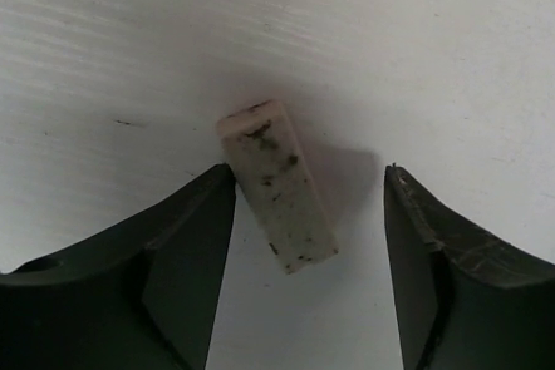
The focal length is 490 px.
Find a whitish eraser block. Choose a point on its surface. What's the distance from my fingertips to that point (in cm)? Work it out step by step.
Where the fingertips would meet: pixel (306, 175), depth ≈ 14.9 cm
Whitish eraser block: pixel (278, 186), depth ≈ 14.4 cm
Ahead = object depth − fingertip depth = 14.4 − 14.9 = -0.5 cm
Right of the fingertips ≈ -0.8 cm
Down from the fingertips ≈ 0.3 cm
Distance = √(ahead² + right² + down²) = √((-0.5)² + (-0.8)² + 0.3²) = 1.0 cm
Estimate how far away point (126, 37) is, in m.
0.13
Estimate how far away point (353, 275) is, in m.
0.18
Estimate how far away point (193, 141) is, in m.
0.14
